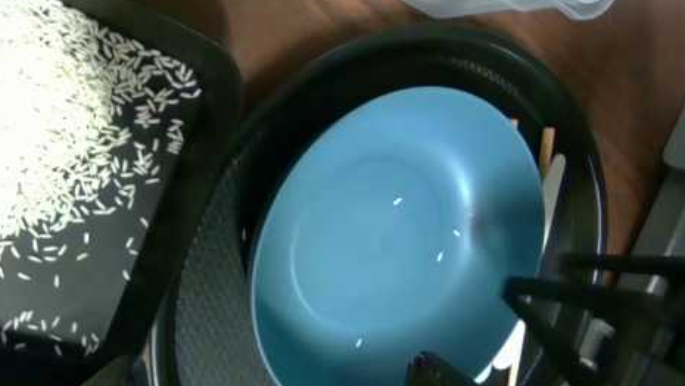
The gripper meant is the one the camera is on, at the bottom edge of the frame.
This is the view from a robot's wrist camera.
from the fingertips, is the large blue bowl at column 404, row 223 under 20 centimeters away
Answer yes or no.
no
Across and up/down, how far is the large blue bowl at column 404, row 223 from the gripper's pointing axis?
right 8.3 centimeters, then down 7.6 centimeters
